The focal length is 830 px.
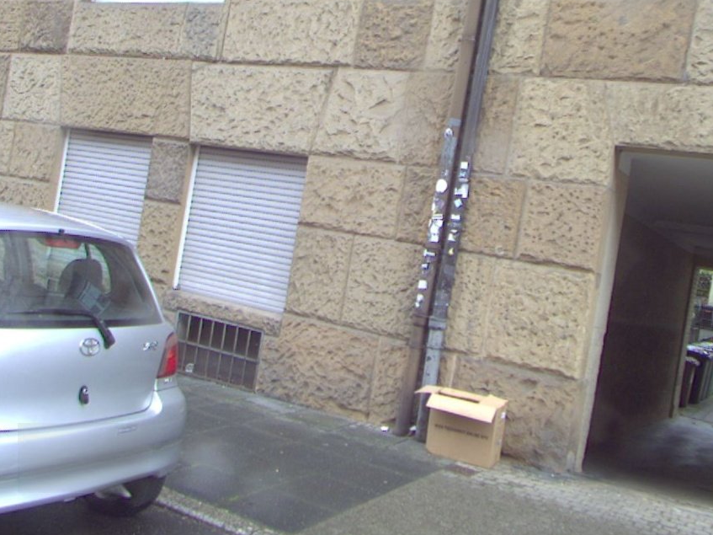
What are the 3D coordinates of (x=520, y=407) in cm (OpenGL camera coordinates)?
(124, -102, -634)

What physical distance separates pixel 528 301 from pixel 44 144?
18.8ft

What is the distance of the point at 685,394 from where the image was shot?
52.6 feet

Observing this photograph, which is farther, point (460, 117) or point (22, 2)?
point (22, 2)

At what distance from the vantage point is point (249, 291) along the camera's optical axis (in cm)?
781

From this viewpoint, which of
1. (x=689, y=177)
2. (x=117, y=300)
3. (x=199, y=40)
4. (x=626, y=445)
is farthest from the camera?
(x=626, y=445)

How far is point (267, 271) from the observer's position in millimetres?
7701

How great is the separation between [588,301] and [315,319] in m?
2.37

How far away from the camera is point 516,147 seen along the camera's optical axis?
6.50 m

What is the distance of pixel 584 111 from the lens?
6272 millimetres

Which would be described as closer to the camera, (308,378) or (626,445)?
(308,378)

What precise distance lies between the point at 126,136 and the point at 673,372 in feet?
32.5

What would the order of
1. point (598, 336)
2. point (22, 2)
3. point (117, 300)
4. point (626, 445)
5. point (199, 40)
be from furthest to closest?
point (626, 445)
point (22, 2)
point (199, 40)
point (598, 336)
point (117, 300)

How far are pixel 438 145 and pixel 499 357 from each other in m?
1.73

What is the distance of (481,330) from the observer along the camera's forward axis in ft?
21.5

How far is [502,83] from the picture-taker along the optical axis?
6.55 m

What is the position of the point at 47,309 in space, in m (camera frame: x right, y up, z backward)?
(-1.37, -0.18, -3.65)

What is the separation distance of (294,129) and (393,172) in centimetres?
109

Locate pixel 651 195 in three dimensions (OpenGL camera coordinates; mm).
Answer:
(3104, 724, -8794)

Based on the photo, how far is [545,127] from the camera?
6.37 m

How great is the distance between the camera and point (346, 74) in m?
7.28

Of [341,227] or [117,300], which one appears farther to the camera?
[341,227]

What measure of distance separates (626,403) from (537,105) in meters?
5.82
